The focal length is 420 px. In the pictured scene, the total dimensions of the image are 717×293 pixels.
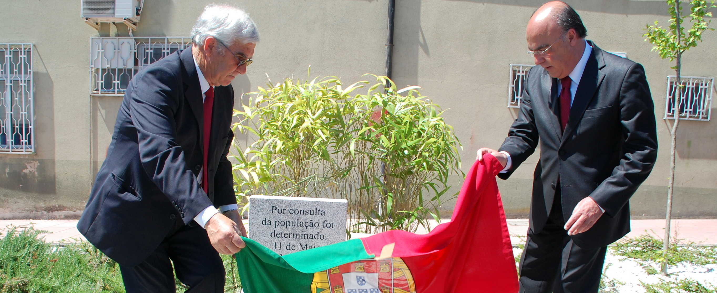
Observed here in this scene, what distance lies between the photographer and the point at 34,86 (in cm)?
640

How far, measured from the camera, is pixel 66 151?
6.43m

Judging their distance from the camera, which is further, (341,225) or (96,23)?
(96,23)

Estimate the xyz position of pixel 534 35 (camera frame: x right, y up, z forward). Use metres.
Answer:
(0.90, 0.57, 2.17)

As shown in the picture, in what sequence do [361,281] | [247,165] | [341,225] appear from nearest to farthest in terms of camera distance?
1. [361,281]
2. [341,225]
3. [247,165]

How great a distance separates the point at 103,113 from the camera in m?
6.40

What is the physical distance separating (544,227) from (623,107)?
791mm

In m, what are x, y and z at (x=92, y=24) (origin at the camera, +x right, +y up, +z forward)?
(-3.91, 1.81, 6.25)

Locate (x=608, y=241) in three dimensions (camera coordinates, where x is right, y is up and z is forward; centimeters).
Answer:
(127, -49, 216)

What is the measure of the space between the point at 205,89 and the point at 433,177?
119 inches

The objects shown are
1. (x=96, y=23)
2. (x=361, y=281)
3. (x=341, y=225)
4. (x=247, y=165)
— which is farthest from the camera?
(x=96, y=23)

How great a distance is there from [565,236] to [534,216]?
0.19 m

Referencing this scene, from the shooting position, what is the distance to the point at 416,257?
6.84 ft

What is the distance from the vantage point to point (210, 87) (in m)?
2.12

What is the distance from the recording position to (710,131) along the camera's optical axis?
266 inches

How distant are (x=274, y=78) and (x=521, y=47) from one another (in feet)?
12.4

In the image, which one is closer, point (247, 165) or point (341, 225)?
point (341, 225)

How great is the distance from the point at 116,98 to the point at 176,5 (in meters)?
1.67

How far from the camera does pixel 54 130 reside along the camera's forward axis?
643 centimetres

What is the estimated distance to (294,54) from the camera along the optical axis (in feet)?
20.7

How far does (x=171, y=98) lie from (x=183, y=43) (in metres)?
4.91

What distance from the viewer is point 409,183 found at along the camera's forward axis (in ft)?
11.7

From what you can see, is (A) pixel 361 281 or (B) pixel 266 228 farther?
(B) pixel 266 228
